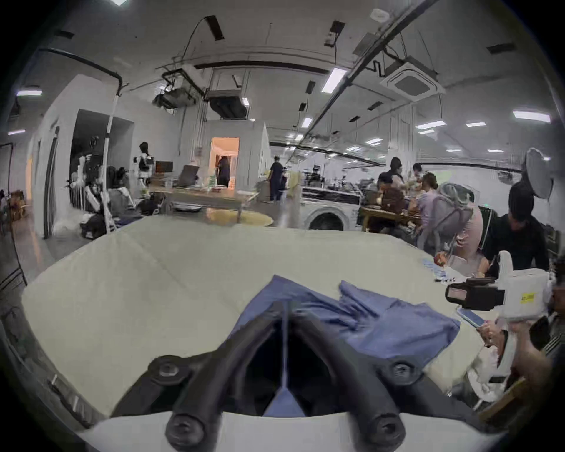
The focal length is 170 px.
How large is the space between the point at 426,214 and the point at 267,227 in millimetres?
1432

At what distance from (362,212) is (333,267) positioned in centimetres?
107.5

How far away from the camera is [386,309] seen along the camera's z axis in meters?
0.38

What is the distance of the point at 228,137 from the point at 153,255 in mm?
6109

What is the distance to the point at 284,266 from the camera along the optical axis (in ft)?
2.00

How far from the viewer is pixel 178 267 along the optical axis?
0.48 m

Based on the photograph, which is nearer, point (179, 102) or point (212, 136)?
point (179, 102)

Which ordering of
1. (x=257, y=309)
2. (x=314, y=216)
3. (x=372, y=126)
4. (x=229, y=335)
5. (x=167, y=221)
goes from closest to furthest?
(x=229, y=335) → (x=257, y=309) → (x=167, y=221) → (x=314, y=216) → (x=372, y=126)

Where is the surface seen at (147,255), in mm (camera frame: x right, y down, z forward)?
(-512, 109, 494)

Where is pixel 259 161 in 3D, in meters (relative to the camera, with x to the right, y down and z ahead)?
(-0.869, -2.419, 5.860)

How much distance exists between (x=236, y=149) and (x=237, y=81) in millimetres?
3267

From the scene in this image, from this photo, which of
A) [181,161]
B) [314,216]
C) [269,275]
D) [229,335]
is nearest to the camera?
[229,335]

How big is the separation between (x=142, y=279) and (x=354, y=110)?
362.59 inches

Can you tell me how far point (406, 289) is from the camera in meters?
0.49

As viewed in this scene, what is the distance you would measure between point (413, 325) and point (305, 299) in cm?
31.8

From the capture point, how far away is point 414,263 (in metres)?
0.72

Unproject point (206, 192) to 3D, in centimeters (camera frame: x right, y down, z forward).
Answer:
(-57.3, -26.1, 115.8)

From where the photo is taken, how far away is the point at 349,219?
59.18 inches

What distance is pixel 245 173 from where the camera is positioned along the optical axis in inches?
230.13

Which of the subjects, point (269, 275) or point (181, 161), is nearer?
point (269, 275)

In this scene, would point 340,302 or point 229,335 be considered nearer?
point 229,335

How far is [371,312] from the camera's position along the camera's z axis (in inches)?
14.62

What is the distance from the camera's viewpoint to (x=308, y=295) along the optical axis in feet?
1.43
